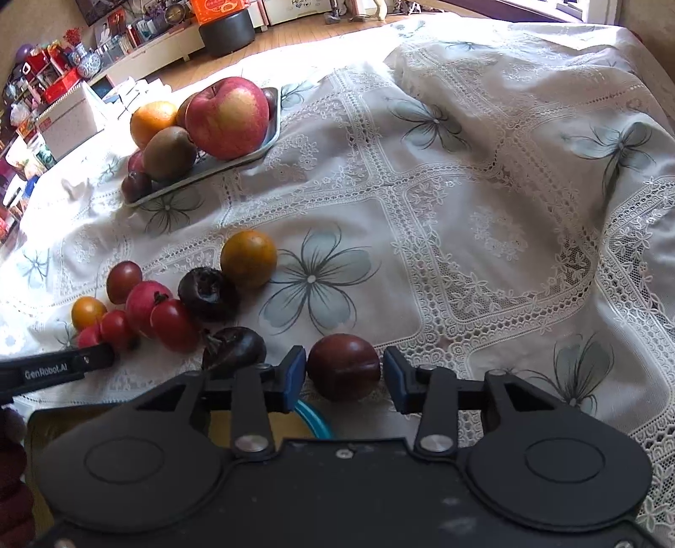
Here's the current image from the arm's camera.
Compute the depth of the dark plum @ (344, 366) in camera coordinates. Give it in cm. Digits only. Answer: 12.5
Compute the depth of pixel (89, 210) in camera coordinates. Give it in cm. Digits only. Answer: 28.2
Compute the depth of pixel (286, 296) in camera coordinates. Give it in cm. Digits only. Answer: 19.5
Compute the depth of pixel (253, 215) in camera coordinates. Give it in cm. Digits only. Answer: 23.1
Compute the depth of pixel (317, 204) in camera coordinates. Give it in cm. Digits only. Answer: 22.5
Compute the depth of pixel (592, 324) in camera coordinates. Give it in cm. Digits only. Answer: 12.5
